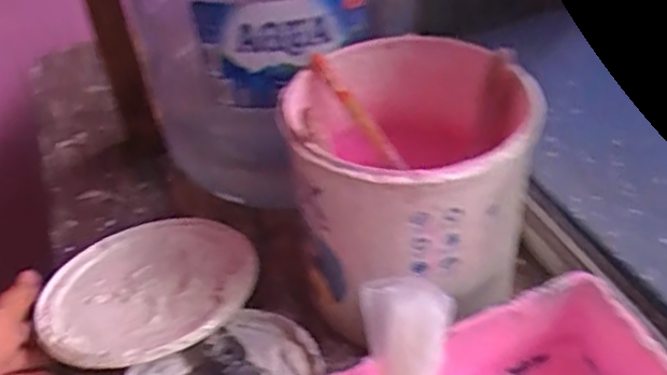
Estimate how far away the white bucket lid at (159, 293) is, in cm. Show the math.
Opposite edges: (35, 333), (258, 258)
True span ≈ 19.6 cm
Span in pixels = √((258 - 35)² + (333 - 258)²) = 235 px
Focal length ≈ 680 px
Distance = focal length × true span / span in pixels = 680 × 19.6 / 235 = 56.7 cm
